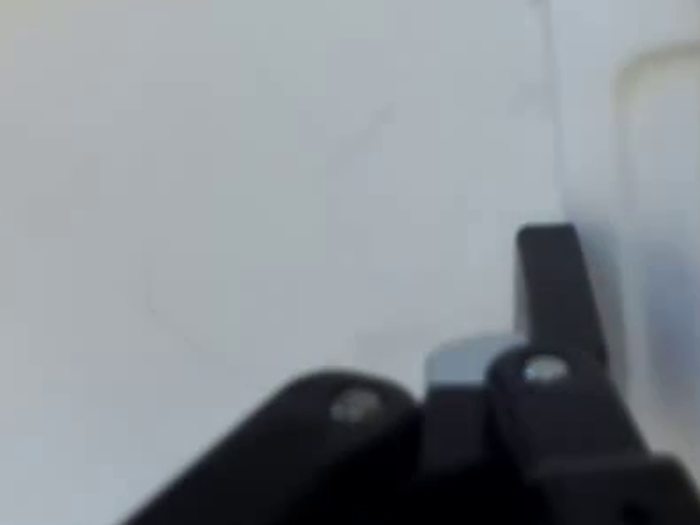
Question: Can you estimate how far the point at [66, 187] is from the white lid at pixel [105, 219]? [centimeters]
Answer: 1.1 cm

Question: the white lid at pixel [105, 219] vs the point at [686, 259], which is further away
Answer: the white lid at pixel [105, 219]

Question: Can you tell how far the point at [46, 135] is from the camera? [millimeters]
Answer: 238 mm

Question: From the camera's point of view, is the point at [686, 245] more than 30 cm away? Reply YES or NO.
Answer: NO

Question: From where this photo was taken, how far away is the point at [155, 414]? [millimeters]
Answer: 232 mm

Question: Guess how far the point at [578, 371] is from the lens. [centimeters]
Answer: 12.7 cm

